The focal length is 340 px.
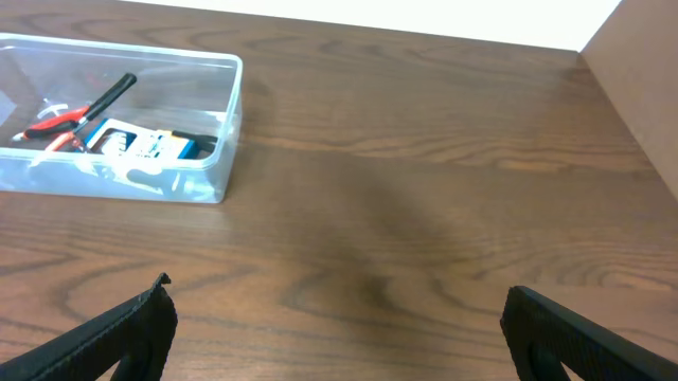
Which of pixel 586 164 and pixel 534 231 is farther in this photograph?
pixel 586 164

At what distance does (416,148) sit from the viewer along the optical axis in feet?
1.723

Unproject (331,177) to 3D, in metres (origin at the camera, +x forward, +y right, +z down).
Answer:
(0.478, -0.007, -0.016)

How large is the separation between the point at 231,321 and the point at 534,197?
1.435 ft

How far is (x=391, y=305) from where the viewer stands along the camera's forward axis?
38.5 cm

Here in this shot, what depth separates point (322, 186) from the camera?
467mm

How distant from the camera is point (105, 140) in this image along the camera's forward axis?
1.482 ft

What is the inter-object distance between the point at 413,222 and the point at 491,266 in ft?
0.352

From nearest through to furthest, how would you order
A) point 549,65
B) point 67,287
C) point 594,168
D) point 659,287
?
point 67,287, point 659,287, point 594,168, point 549,65

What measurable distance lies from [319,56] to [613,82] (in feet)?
1.850

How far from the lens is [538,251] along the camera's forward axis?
0.444 m

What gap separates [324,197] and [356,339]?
17.9 centimetres

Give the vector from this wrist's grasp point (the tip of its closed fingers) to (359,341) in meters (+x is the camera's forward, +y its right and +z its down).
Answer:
(0.266, 0.025, 0.126)

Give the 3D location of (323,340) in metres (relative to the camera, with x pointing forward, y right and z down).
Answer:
(0.358, -0.013, 0.158)

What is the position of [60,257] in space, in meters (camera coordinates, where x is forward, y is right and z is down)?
(0.377, -0.305, 0.077)

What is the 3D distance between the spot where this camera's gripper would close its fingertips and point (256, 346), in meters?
0.293

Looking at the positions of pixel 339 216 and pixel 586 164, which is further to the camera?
pixel 586 164

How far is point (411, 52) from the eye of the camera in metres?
0.671

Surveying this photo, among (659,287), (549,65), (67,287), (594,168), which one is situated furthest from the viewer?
(549,65)

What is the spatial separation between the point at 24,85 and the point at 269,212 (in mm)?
376

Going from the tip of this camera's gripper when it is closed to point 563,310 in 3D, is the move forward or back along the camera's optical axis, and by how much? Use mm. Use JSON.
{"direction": "back", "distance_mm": 19}

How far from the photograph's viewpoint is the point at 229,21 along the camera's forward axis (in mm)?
665

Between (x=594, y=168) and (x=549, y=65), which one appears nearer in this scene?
(x=594, y=168)

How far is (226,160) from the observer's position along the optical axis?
42.7 cm

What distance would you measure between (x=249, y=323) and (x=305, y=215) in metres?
0.144

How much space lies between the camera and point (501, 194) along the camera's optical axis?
0.492 meters

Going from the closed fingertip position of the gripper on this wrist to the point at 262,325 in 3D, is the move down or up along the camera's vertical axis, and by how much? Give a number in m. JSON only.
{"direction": "down", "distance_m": 0.109}
